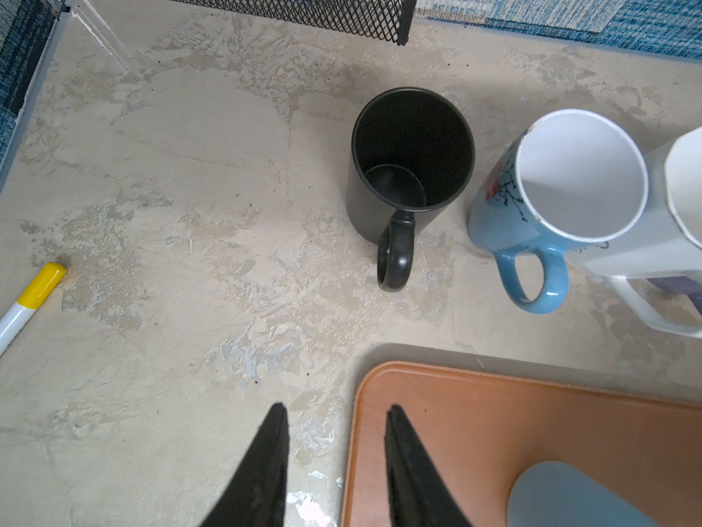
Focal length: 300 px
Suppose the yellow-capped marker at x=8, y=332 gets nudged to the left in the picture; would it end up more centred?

No

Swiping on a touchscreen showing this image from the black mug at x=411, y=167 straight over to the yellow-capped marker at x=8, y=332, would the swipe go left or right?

Left

